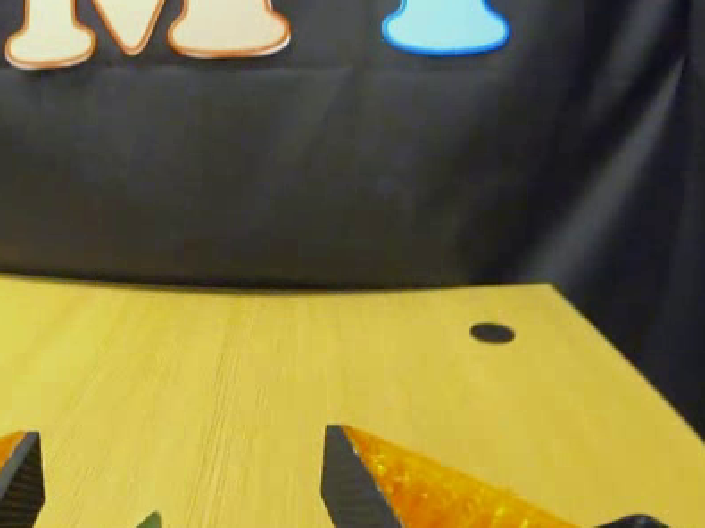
### which one closer to camera, the point at (450, 263) or the table @ (202, 364)?
the table @ (202, 364)

### If I'm looking through this camera, how far away is the point at (472, 498)?
12.2 cm

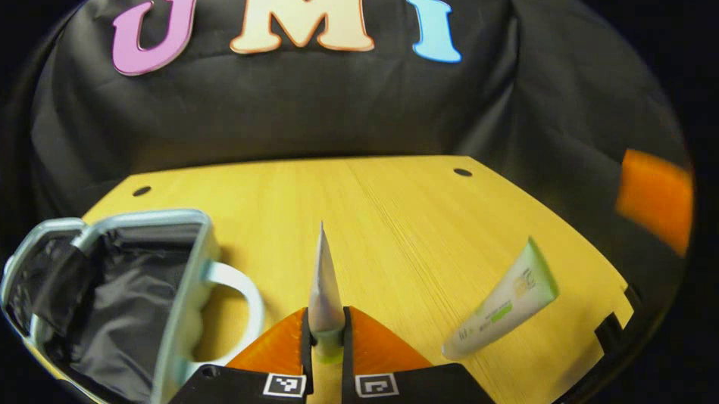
### which one closer to camera, the point at (356, 76) or the open light-blue suitcase @ (180, 265)?
the open light-blue suitcase @ (180, 265)

### If I'm looking through this camera, how far away is the wooden table @ (392, 204)?
44.6 cm

